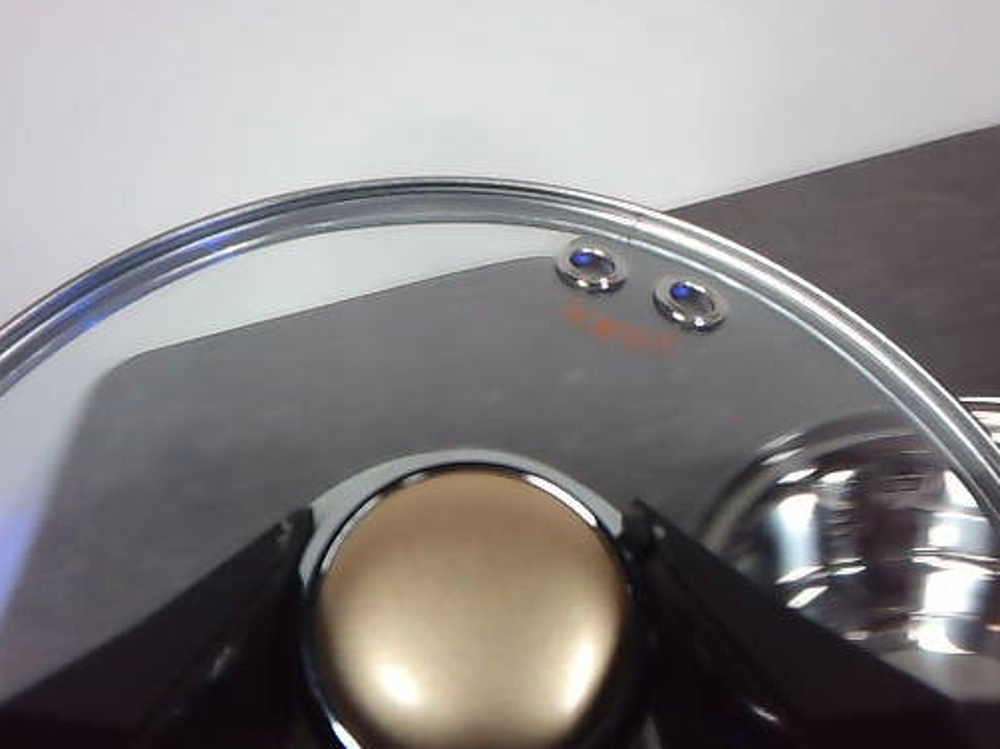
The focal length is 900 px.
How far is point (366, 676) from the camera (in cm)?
10.1
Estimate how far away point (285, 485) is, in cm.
67.8
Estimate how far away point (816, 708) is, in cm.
7.8
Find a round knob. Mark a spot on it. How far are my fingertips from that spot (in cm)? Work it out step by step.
Where the fingertips would meet: at (469, 534), depth ≈ 13.3 cm
Round knob: at (470, 640), depth ≈ 10.2 cm
Ahead = object depth − fingertip depth = 10.2 − 13.3 = -3.1 cm
Right of the fingertips ≈ 0.0 cm
Down from the fingertips ≈ 0.6 cm
Straight-line distance = √(ahead² + right² + down²) = √((-3.1)² + 0.0² + 0.6²) = 3.2 cm
